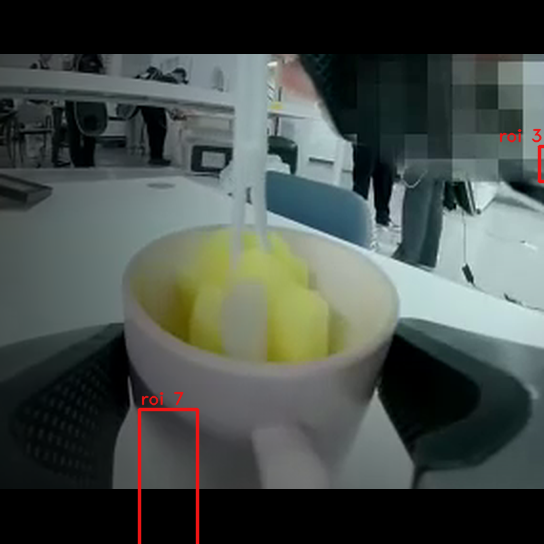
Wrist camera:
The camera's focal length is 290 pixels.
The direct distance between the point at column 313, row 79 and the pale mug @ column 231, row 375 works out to 9.3 cm.
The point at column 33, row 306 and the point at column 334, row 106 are 24.5 cm apart.
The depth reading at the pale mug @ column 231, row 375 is 5.6 cm.
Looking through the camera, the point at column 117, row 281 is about 24.3 cm away.
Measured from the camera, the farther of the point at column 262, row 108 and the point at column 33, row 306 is the point at column 33, row 306.
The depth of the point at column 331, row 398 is 6.2 cm.
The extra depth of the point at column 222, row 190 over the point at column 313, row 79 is 112.3 cm.
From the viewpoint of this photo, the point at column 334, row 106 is 9.1 cm away.
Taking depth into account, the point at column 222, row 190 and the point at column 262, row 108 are 117.9 cm apart.
